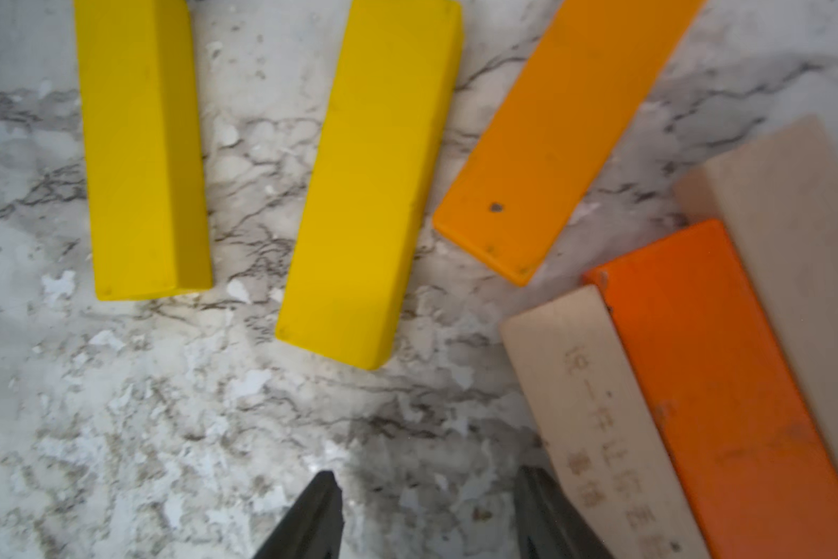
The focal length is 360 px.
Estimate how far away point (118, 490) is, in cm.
12.3
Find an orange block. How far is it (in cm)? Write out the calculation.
Location: (736, 415)
Edge pixels: (676, 470), (808, 411)
Apparent span = sqrt((808 - 676)^2 + (470 - 411)^2) = 145 px
True span: about 3.0 cm
Distance from the camera = focal length * true span / apparent span = 360 * 3.0 / 145 = 7.4 cm
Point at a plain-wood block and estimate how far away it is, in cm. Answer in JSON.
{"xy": [602, 443], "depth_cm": 8.2}
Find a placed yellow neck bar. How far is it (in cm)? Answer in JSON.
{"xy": [139, 140], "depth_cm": 10.6}
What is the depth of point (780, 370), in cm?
7.8
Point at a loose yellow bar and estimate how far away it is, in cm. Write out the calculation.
Location: (371, 178)
Edge pixels: (315, 162), (429, 189)
Apparent span = sqrt((429 - 315)^2 + (189 - 162)^2) = 117 px
True span: about 3.2 cm
Distance from the camera = focal length * true span / apparent span = 360 * 3.2 / 117 = 9.8 cm
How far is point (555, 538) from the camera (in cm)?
6.8
